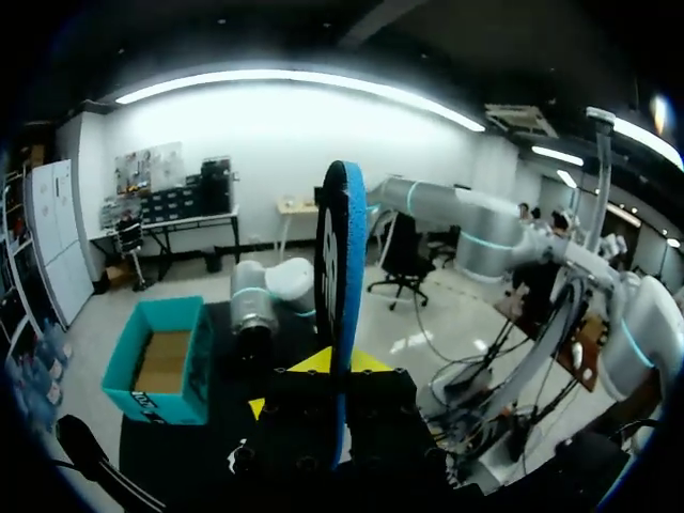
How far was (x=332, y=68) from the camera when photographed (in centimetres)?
199.1

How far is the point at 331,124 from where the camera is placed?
274.9 centimetres

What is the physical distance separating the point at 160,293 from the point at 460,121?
208.74 inches

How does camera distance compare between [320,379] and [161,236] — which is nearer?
[320,379]

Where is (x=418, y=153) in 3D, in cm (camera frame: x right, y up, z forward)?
(129.3, 186.8, 339.6)

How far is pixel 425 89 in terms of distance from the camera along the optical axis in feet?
8.335

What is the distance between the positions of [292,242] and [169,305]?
109.05 inches

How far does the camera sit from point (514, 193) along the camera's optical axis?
14.192ft

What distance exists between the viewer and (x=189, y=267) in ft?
8.560

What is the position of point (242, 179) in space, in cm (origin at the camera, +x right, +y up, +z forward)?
(-133.6, 110.7, 264.2)

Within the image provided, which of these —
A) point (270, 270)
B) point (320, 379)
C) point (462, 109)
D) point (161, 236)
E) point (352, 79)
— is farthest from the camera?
point (462, 109)

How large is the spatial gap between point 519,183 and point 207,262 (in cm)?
693.8

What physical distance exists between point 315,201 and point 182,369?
264.8cm

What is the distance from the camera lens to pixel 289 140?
2654 millimetres

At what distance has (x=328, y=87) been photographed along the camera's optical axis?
2.484m

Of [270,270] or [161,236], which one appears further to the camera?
[161,236]

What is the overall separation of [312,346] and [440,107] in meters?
3.744

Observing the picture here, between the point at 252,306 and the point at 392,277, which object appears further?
the point at 392,277

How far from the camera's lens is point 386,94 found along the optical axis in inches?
99.73

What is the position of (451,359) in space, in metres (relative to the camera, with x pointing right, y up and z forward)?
(0.899, -0.804, 1.591)

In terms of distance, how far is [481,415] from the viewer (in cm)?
78.3

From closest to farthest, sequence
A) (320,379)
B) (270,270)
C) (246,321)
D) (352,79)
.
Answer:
(320,379), (246,321), (270,270), (352,79)

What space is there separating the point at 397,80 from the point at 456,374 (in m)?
3.490
